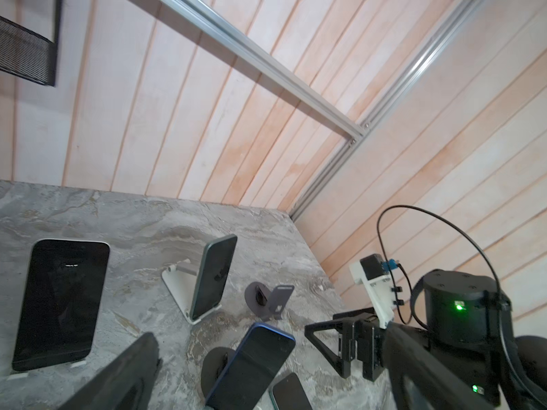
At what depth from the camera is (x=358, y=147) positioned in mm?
801

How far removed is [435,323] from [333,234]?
59.0 cm

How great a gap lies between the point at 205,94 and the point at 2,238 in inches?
15.43

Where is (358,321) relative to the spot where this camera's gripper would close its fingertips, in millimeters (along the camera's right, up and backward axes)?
(113, -90, -207)

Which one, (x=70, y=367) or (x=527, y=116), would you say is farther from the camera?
(x=527, y=116)

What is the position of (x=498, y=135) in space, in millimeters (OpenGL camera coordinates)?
(554, 159, -577)

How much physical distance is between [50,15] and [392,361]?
492 millimetres

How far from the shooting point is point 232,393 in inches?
12.49

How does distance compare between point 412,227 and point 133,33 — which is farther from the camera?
point 412,227

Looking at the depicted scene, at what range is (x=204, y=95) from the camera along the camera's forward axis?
0.47 m

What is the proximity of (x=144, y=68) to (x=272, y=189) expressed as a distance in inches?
19.16

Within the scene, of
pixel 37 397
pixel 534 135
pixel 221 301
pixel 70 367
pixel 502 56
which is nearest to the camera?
pixel 37 397

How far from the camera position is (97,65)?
35.9 centimetres

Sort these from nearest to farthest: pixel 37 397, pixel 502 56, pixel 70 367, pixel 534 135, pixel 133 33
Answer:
1. pixel 37 397
2. pixel 70 367
3. pixel 133 33
4. pixel 534 135
5. pixel 502 56

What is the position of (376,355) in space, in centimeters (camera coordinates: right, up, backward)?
(13.5, -18.4, -29.7)

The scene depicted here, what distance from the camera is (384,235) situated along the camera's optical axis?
732 mm

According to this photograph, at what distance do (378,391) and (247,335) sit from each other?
1.547 feet

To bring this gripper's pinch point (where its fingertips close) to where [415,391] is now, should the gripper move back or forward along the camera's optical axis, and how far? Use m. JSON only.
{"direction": "back", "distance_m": 0.019}

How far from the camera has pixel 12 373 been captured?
250mm

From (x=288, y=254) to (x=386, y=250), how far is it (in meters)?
0.31

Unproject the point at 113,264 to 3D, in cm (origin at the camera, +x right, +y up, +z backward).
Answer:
(-28.1, -9.8, -39.7)

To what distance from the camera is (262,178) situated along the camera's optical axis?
2.399ft

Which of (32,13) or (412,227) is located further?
(412,227)

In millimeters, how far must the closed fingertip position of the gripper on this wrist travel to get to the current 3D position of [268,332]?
237

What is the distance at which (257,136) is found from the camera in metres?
0.61

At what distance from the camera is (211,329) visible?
41.9cm

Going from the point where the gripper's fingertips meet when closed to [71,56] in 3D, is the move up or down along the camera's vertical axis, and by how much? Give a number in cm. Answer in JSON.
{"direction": "up", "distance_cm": 25.7}
